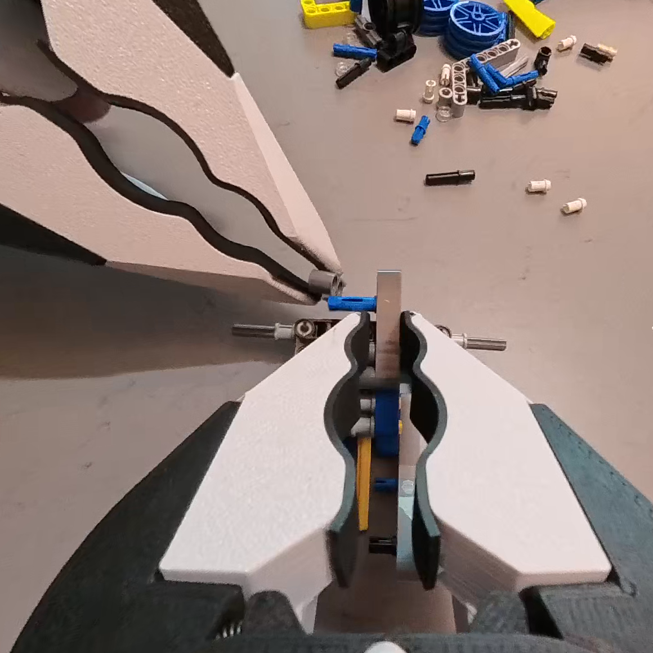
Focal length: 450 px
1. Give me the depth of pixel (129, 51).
Approximately 12.2 cm
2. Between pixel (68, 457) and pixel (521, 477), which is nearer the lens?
Pixel (521, 477)
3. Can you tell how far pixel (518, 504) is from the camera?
Approximately 6.8 cm
